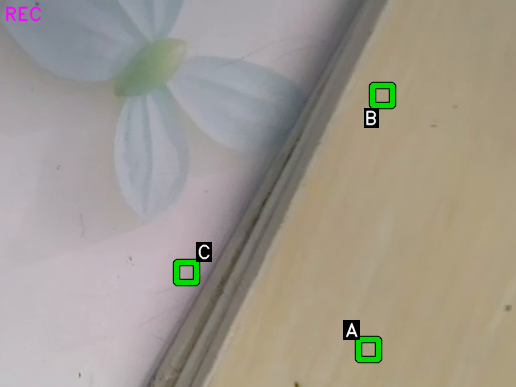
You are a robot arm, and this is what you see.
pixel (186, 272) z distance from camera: 0.202 meters
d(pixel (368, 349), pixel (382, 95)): 0.102 meters
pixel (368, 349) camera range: 0.223 meters
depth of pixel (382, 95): 0.224 meters
